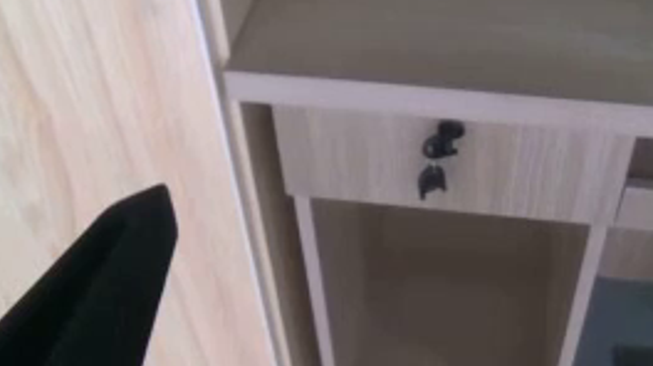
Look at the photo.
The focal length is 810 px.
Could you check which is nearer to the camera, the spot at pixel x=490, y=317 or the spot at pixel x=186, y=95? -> spot at pixel x=186, y=95
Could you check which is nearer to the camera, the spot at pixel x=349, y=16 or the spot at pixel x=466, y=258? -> spot at pixel x=349, y=16
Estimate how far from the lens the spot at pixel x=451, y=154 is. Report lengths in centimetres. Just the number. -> 65.5
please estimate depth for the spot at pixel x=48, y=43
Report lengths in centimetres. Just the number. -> 64.9
